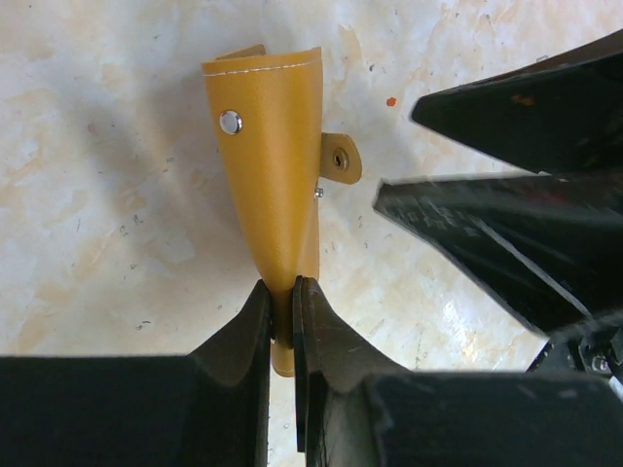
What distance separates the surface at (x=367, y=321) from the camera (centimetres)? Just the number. 24.2
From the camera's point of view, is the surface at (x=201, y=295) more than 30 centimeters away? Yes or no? no
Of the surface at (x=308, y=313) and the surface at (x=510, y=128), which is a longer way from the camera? surface at (x=510, y=128)
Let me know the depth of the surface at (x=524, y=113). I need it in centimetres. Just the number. 17.0
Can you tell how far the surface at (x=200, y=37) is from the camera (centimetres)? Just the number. 17.6
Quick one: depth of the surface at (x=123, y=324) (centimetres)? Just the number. 16.9
